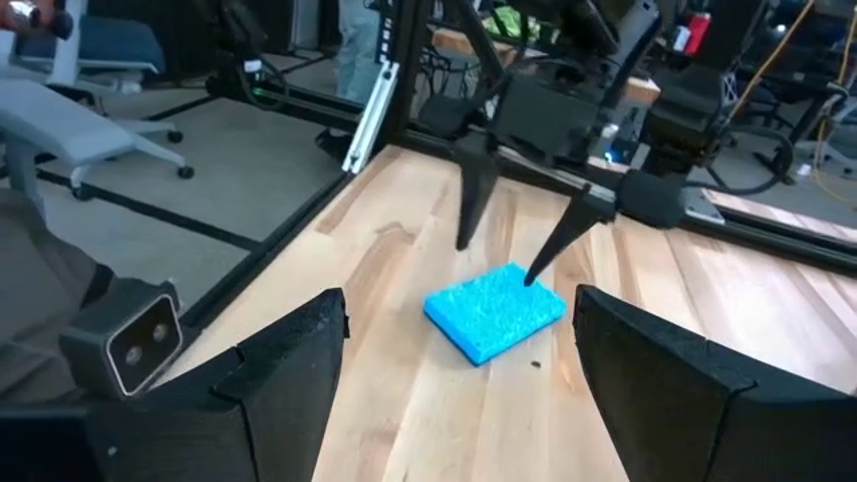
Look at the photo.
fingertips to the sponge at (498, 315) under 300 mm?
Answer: yes
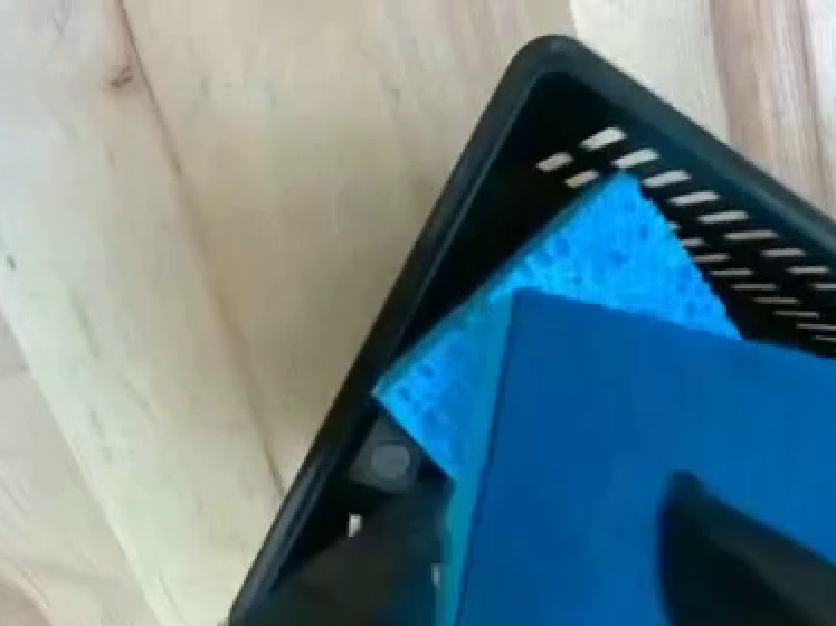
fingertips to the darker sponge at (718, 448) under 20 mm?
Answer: no
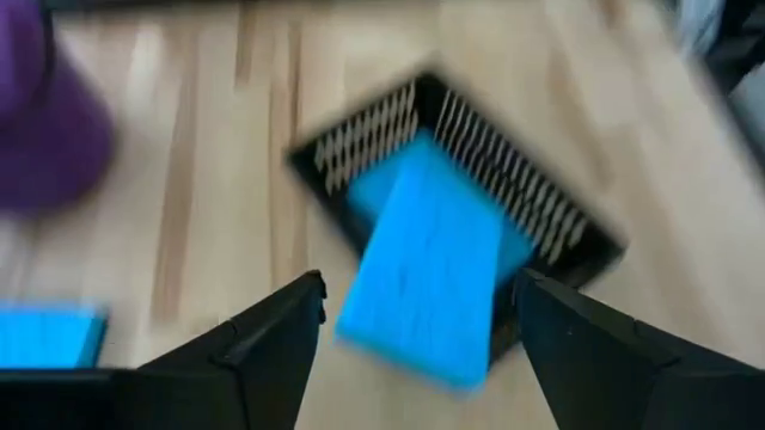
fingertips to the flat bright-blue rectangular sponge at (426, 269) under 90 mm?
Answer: yes
